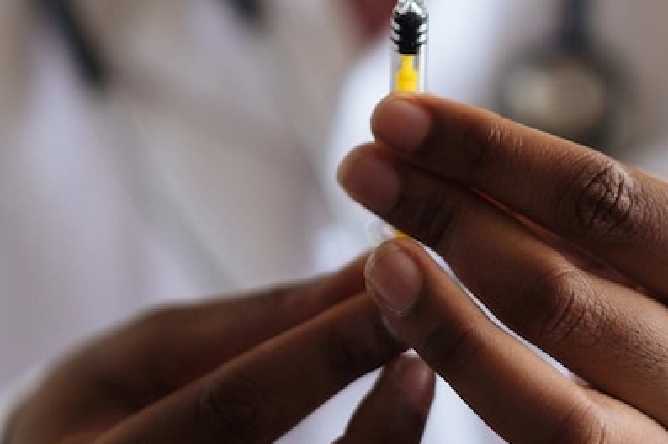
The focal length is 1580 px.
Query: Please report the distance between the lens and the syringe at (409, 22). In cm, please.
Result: 30.9 centimeters
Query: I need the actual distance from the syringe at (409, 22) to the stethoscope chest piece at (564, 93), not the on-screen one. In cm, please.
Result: 20.8 centimeters
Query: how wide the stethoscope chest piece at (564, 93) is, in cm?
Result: 4.1 centimeters
